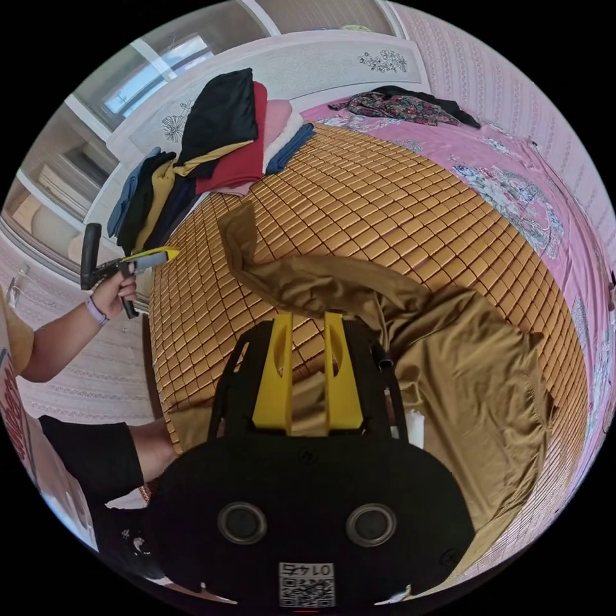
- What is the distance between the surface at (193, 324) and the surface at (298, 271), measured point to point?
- About 9.0 in
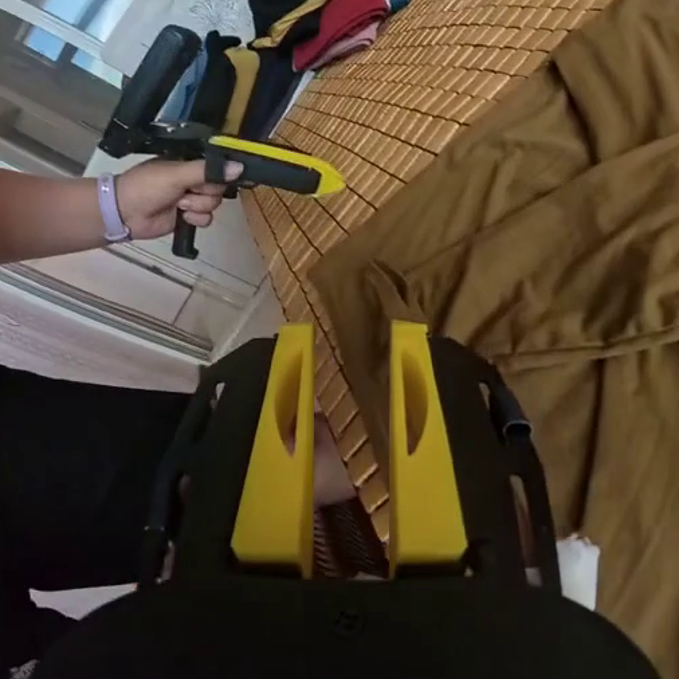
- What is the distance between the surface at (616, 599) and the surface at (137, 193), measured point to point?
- About 16.2 in
